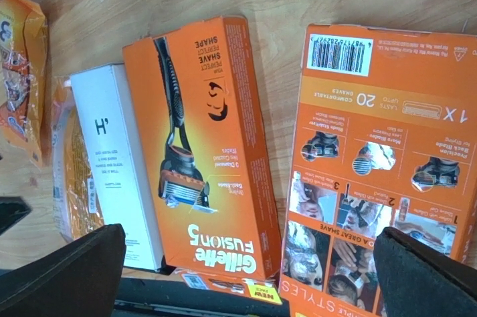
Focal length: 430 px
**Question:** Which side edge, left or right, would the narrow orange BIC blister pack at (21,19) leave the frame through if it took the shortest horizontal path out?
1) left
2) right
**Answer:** 1)

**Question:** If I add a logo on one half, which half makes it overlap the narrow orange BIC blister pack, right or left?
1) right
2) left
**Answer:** 2)

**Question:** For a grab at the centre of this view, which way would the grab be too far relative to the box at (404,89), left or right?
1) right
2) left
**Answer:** 2)

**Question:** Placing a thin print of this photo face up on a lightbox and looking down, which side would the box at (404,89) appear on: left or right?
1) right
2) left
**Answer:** 1)

